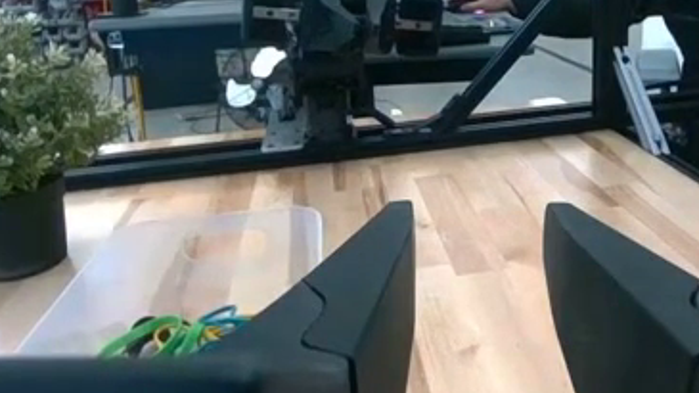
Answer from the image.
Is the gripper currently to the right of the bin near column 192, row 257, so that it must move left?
yes

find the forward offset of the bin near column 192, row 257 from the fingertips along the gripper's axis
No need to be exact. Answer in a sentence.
Along the gripper's pointing direction, the bin near column 192, row 257 lies ahead of the fingertips by 0.26 m.

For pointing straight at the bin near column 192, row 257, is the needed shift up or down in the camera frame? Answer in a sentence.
For the fingers to point right at the bin near column 192, row 257, the wrist-cam view says move down.

